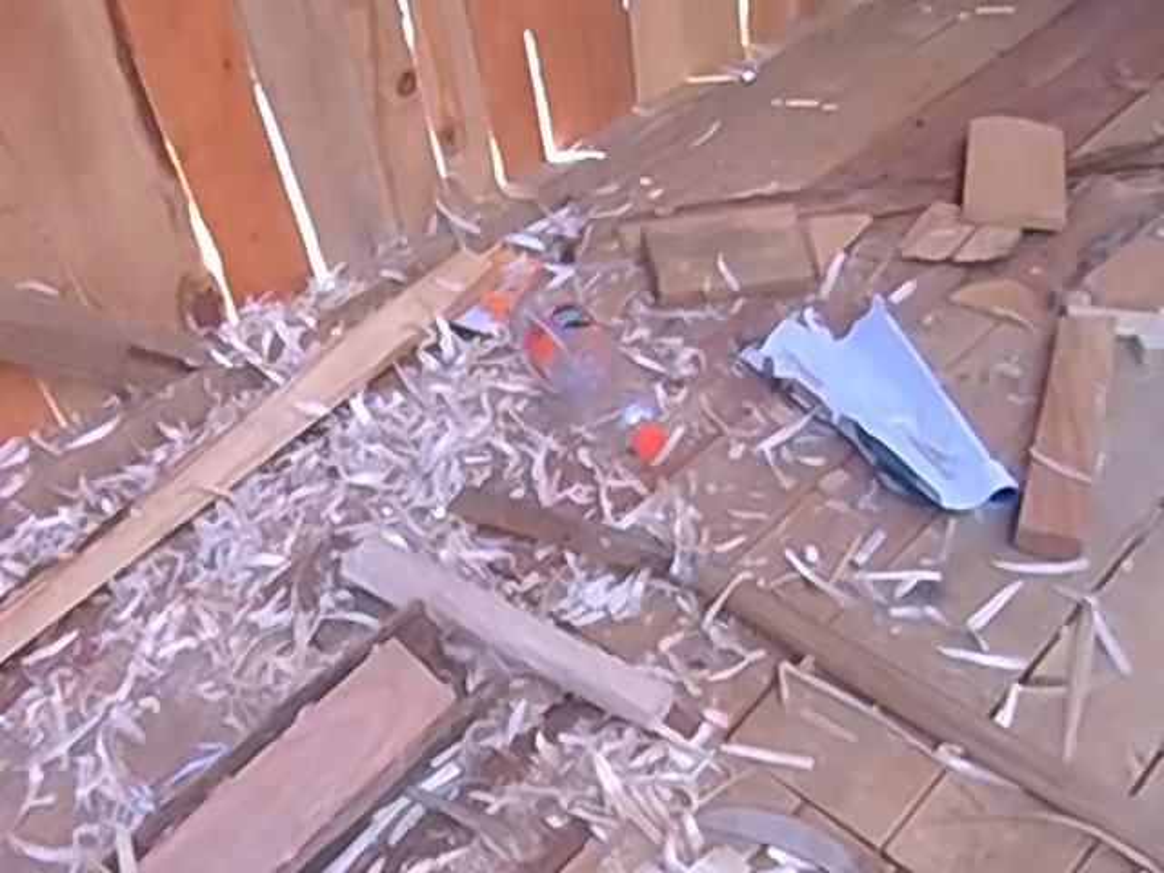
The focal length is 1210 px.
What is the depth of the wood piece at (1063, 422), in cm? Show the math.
Opposite edges: (1091, 316), (1044, 559)
Real size ≈ 19.9 cm
Apparent size = sqrt((1091 - 1044)^2 + (559 - 316)^2) = 248 px
Distance = focal length * real size / apparent size = 1210 * 19.9 / 248 = 97.1 cm
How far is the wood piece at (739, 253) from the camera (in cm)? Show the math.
Opposite edges: (644, 260), (807, 243)
Real size ≈ 15.9 cm
Apparent size = sqrt((807 - 644)^2 + (260 - 243)^2) = 164 px
Distance = focal length * real size / apparent size = 1210 * 15.9 / 164 = 117.3 cm
